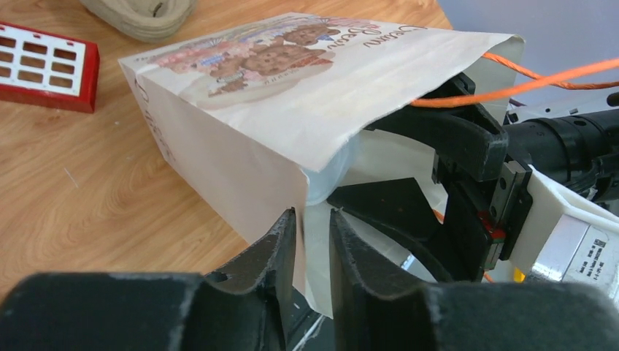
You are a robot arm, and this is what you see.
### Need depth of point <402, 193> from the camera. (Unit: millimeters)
It's roughly 250 millimeters from the lens.

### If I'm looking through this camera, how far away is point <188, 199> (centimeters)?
I'd say 36.1 centimeters.

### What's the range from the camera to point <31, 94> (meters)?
0.284 meters, roughly.

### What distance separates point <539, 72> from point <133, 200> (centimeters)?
78.6 centimeters or so.

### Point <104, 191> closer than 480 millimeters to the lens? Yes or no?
yes

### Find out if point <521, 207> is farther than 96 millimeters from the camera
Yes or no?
yes

